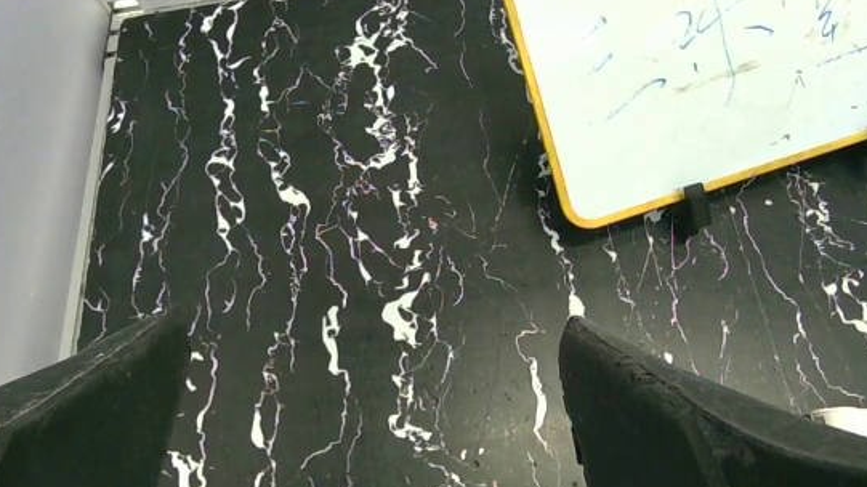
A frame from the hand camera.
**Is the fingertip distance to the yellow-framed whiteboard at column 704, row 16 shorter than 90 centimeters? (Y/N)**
Y.

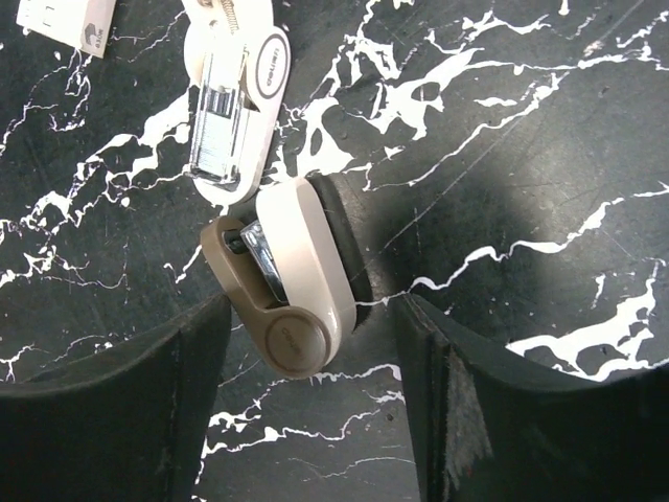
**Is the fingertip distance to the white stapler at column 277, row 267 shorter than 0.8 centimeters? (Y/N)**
N.

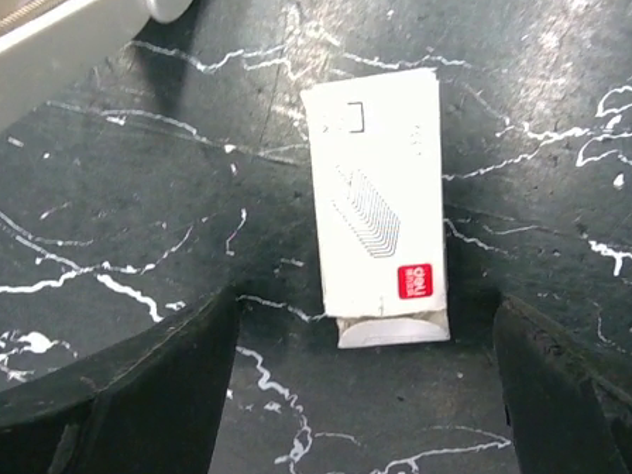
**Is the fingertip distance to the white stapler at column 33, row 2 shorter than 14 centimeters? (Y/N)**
Y.

